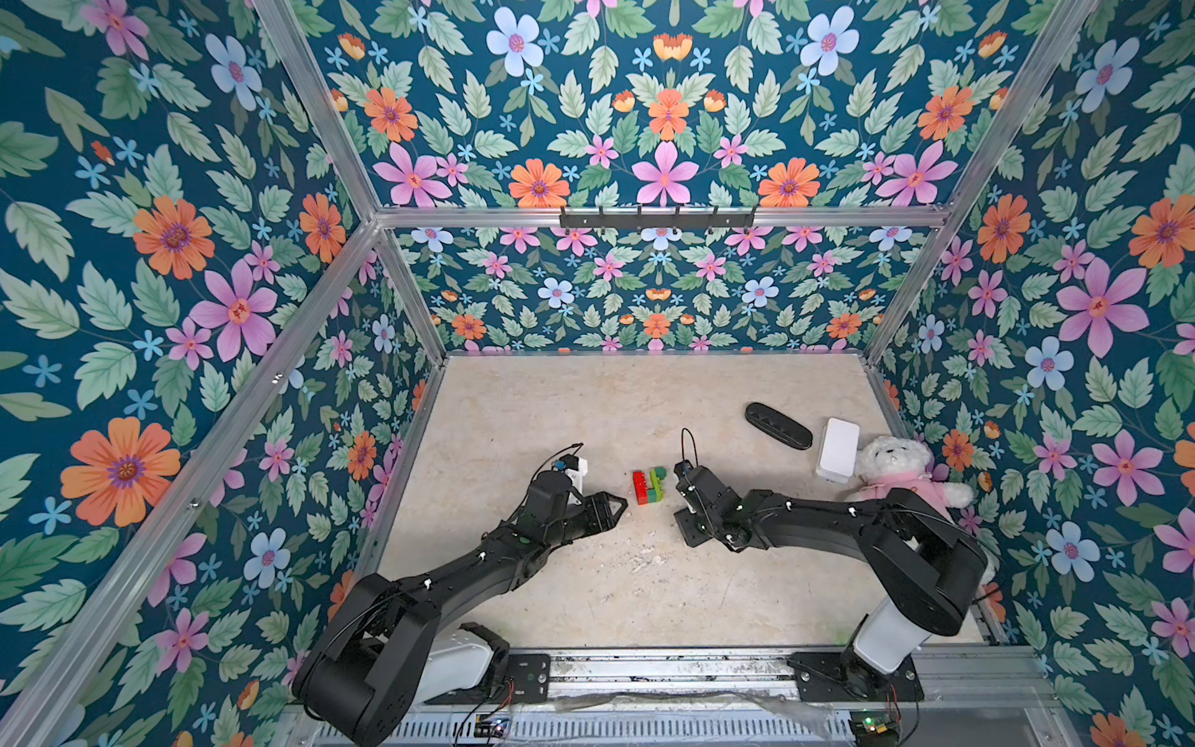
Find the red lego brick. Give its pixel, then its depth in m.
(640, 484), 0.955 m
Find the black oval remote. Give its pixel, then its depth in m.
(767, 421), 1.045 m
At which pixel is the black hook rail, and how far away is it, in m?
(602, 221), 0.937 m
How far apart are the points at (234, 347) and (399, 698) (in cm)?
54.2
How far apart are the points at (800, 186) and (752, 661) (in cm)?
89.4
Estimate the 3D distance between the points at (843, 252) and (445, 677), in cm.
108.0
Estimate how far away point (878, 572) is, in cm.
48.2
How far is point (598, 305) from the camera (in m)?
1.151
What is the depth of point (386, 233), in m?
0.963
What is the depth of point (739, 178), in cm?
90.3
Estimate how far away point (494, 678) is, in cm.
65.6
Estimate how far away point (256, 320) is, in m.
0.690
